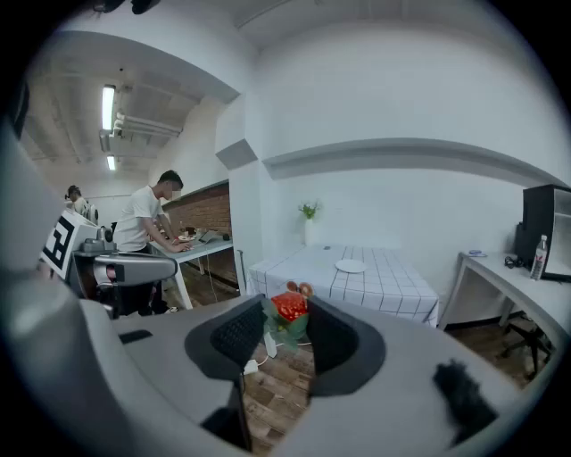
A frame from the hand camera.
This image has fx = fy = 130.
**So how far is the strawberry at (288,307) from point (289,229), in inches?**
About 43.6 in.

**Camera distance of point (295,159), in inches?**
About 42.4 in.

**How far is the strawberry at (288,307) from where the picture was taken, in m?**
About 0.098 m.

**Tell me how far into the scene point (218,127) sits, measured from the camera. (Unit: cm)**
About 103.4 cm.

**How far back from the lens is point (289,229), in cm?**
About 120.5 cm.

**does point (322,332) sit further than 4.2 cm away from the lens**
Yes.

